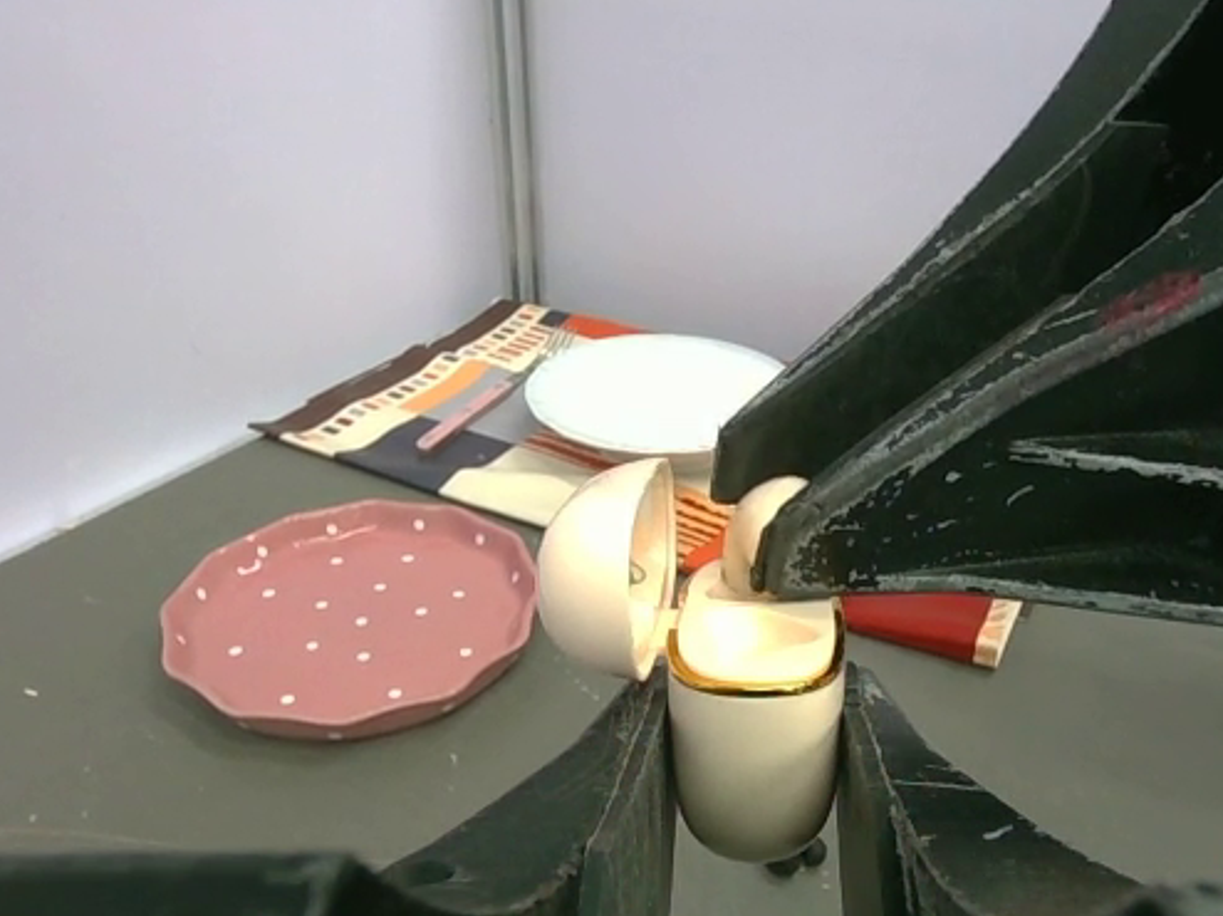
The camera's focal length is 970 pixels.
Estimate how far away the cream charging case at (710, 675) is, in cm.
12.3
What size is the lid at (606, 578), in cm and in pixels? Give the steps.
Actual span ≈ 2.5 cm
Edge pixels: (606, 474), (606, 669)
Span in pixels = 669 − 474 = 195 px
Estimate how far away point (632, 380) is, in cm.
77.2
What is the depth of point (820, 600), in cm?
13.4
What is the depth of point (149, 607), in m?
0.542
